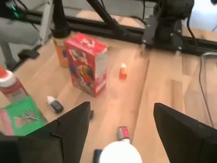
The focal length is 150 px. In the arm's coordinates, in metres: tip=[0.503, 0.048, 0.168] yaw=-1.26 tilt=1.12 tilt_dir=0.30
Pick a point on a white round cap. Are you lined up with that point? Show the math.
White round cap: pixel (121, 153)
Where the gripper would land, going straight down: (118, 144)
Error right in the image ~ 0.004 m
Error up in the image ~ -0.008 m
Image right, in the arm's axes = (cos(yaw), sin(yaw)) = (cos(-1.26), sin(-1.26)) = (0.306, -0.952)
Image up, in the arm's axes = (-sin(yaw), cos(yaw)) = (0.952, 0.306)
Move = error right * image right + error up * image up = 0.004 * (0.306, -0.952) + (-0.008) * (0.952, 0.306) = (-0.006, -0.006) m
Goal = tip + move = (0.503, 0.048) + (-0.006, -0.006) = (0.497, 0.042) m
Distance to move = sqrt((-0.006)**2 + (-0.006)**2) = 0.008 m
Lined up (within 0.02 m)? 0.008 < 0.02, so yes
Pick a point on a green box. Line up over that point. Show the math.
Green box: pixel (19, 115)
Where the gripper would land, going straight down: (118, 144)
Error right in the image ~ -0.112 m
Error up in the image ~ 0.023 m
Image right, in the arm's axes = (cos(yaw), sin(yaw)) = (cos(-1.26), sin(-1.26)) = (0.306, -0.952)
Image up, in the arm's axes = (-sin(yaw), cos(yaw)) = (0.952, 0.306)
Move = error right * image right + error up * image up = -0.112 * (0.306, -0.952) + 0.023 * (0.952, 0.306) = (-0.012, 0.114) m
Goal = tip + move = (0.503, 0.048) + (-0.012, 0.114) = (0.491, 0.162) m
Distance to move = sqrt((-0.012)**2 + 0.114**2) = 0.115 m
Lined up already (within 0.02 m)? 0.115 >= 0.02, so no
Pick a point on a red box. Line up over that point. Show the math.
Red box: pixel (88, 63)
Where the gripper would land, going straight down: (118, 144)
Error right in the image ~ -0.052 m
Error up in the image ~ 0.152 m
Image right, in the arm's axes = (cos(yaw), sin(yaw)) = (cos(-1.26), sin(-1.26)) = (0.306, -0.952)
Image up, in the arm's axes = (-sin(yaw), cos(yaw)) = (0.952, 0.306)
Move = error right * image right + error up * image up = -0.052 * (0.306, -0.952) + 0.152 * (0.952, 0.306) = (0.129, 0.096) m
Goal = tip + move = (0.503, 0.048) + (0.129, 0.096) = (0.632, 0.144) m
Distance to move = sqrt(0.129**2 + 0.096**2) = 0.161 m
Lined up already (within 0.02 m)? 0.161 >= 0.02, so no
